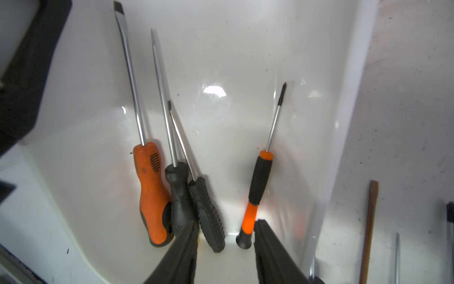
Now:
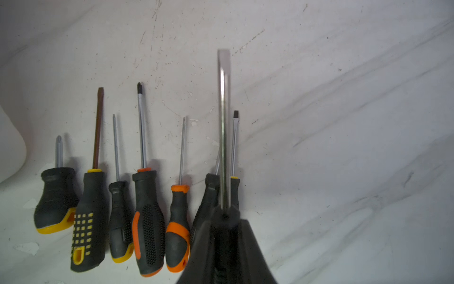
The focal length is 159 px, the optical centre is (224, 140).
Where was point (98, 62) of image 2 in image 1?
[376, 142]
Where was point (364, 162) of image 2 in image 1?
out of view
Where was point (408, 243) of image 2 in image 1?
out of view
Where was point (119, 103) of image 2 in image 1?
[400, 214]
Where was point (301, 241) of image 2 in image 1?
out of view
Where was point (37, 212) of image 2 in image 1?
out of view
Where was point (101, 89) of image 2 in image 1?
[374, 182]
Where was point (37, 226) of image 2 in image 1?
out of view
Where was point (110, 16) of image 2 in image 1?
[408, 80]
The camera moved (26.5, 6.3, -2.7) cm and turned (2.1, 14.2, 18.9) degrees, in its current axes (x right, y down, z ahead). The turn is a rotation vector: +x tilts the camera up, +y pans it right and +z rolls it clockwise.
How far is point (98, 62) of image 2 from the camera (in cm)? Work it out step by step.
In image 1: (376, 142)
Lens distortion: small, but non-square pixels can throw off triangulation
Depth by eye ≈ 21.0 cm
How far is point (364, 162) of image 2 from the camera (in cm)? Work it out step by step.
In image 1: out of view, so can't triangulate
Depth by eye ≈ 18.8 cm
